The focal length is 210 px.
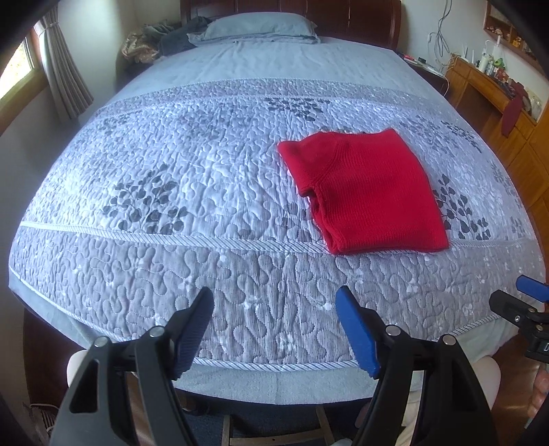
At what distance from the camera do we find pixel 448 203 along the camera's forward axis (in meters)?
0.312

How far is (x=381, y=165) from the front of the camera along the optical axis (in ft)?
1.032

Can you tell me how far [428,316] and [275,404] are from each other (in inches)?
9.57

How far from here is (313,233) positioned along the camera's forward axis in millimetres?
298

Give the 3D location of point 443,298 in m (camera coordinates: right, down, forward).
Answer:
(0.262, 0.101, 0.235)

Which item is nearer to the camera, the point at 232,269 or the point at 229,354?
the point at 229,354

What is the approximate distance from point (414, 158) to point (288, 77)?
55.6cm

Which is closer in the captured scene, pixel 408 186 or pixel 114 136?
pixel 408 186

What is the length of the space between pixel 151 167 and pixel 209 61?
2.574 feet

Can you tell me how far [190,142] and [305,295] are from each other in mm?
395

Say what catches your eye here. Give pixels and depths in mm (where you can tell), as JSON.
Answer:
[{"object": "pillow", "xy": [260, 27]}, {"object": "wooden desk", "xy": [497, 100]}, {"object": "red knitted garment", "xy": [363, 191], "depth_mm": 294}, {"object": "curtained window", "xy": [24, 69]}, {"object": "grey quilted bedspread", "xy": [178, 191], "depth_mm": 337}]

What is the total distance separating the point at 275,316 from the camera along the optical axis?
239mm

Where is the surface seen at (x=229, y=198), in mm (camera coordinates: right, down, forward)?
(-71, -56, 330)

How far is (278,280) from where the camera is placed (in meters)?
0.262

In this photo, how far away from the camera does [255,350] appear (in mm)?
221

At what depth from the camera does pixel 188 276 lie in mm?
259

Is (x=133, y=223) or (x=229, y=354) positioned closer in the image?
(x=229, y=354)

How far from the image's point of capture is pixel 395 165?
0.309 metres
